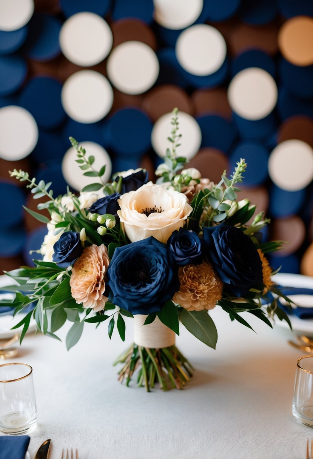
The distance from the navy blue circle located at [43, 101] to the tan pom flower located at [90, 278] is 0.98 meters.
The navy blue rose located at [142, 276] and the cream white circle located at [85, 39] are 1.06 meters apart.
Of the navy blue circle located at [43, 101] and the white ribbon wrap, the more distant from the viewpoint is the navy blue circle.
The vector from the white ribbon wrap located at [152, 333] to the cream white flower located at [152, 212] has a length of 0.16 meters.
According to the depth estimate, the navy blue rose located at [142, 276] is 0.75 meters from the camera.
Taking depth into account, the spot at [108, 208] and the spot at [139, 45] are 0.98 meters apart.
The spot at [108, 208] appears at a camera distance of 0.81 meters.
